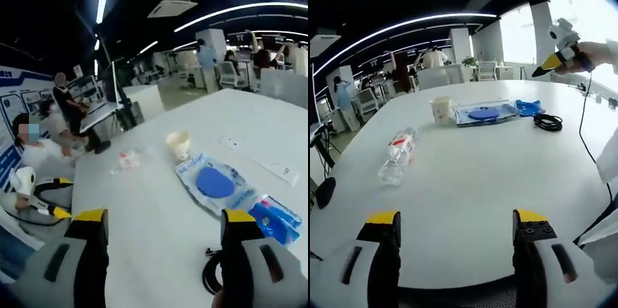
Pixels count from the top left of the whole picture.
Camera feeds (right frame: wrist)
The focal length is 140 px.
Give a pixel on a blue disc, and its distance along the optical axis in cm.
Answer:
(483, 114), 44.2 cm

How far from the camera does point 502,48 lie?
3.41 m

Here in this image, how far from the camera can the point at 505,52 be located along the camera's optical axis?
3367 millimetres

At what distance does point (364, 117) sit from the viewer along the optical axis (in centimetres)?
260.6

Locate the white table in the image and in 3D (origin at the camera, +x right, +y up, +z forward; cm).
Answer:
(465, 186), at (0.3, -5.7, 23.4)

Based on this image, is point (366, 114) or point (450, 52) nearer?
point (366, 114)

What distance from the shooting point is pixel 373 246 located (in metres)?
0.05

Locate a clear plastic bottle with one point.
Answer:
[398,157]

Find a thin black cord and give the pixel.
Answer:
(584, 143)

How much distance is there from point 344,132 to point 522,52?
562.1 centimetres

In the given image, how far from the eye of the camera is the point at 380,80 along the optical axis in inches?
102.20

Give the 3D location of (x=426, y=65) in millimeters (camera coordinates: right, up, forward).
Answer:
(-761, 1843, 2318)

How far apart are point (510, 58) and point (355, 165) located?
4596 millimetres

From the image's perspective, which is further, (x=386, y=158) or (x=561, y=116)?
(x=561, y=116)

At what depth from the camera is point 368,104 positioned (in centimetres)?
225.0

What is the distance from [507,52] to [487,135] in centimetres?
451.6

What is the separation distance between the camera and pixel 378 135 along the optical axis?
17.59 inches

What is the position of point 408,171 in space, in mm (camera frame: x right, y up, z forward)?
(-122, -37, 277)

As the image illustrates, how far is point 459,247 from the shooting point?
151 millimetres

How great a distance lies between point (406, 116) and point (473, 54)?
20.241 feet

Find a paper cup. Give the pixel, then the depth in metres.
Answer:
(441, 109), 0.378 metres

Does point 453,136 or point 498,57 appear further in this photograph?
point 498,57

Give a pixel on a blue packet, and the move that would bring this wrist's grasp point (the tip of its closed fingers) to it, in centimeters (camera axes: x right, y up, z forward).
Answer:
[528,106], offset (26.2, 23.2, 34.0)
